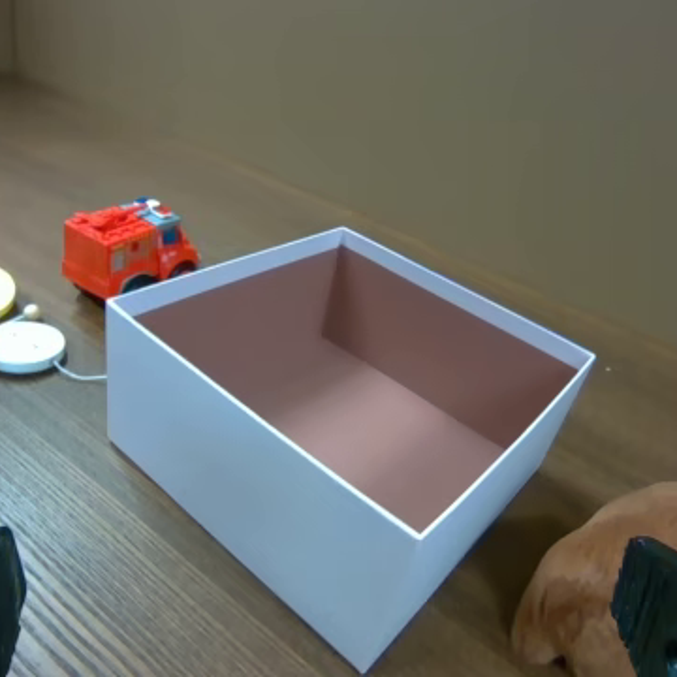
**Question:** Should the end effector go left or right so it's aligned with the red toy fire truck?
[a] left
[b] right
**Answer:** [a] left

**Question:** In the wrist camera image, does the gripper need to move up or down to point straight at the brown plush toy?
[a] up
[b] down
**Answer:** [b] down

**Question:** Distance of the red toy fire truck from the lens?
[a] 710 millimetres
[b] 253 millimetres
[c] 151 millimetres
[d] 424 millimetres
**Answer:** [d] 424 millimetres

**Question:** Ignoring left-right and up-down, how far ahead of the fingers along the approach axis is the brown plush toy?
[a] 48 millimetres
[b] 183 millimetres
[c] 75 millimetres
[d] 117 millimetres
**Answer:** [d] 117 millimetres

